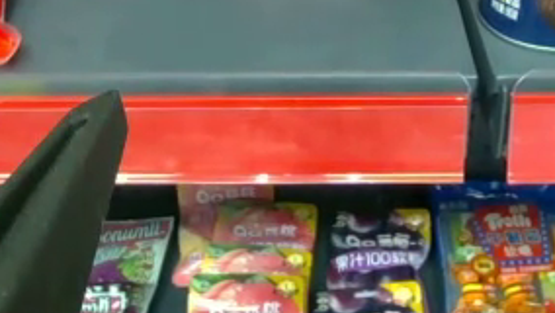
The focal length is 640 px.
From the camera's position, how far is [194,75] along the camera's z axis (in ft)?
0.936

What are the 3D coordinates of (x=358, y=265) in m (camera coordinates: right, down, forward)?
(0.088, 0.117, 0.684)

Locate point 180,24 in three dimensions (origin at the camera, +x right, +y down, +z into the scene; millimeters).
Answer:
(-47, -65, 318)

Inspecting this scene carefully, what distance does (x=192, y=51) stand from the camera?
29.8 centimetres

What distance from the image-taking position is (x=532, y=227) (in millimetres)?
672

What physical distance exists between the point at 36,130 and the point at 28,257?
223 millimetres

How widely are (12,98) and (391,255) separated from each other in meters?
0.479

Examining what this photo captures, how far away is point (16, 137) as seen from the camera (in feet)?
0.977

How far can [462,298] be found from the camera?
24.61 inches

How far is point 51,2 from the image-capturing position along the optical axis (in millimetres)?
341

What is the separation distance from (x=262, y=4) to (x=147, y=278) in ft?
1.469

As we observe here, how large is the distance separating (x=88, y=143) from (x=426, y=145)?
191 mm

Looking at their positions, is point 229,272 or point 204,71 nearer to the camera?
point 204,71

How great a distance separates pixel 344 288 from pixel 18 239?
23.80 inches

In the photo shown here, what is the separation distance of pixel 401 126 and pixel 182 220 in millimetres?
525

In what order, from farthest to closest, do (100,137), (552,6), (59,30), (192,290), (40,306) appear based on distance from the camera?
(192,290)
(59,30)
(552,6)
(100,137)
(40,306)

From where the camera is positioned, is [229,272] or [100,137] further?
[229,272]

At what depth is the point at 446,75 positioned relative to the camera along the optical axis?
27.2 centimetres

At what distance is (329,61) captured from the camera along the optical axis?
285 mm

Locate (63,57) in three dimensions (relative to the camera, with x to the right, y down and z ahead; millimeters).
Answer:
(-99, -46, 303)

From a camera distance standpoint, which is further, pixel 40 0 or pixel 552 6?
pixel 40 0

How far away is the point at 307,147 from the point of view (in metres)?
0.279

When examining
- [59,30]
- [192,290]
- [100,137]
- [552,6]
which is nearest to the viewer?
[100,137]
